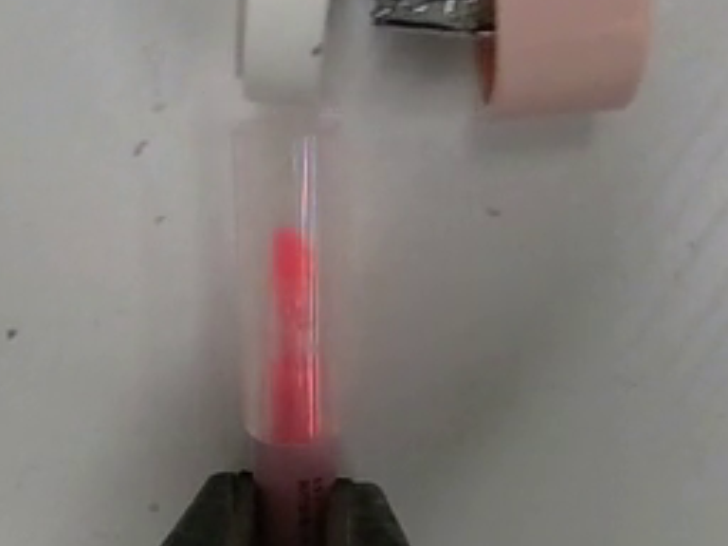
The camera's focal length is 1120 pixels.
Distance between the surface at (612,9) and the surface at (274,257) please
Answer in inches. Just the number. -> 1.9
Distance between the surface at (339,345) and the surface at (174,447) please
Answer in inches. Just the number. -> 1.0
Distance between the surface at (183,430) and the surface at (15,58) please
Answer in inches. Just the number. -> 2.0
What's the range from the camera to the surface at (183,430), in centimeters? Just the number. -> 14.3
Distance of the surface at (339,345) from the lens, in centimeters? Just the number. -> 14.0
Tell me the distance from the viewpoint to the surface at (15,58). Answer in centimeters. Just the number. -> 12.8
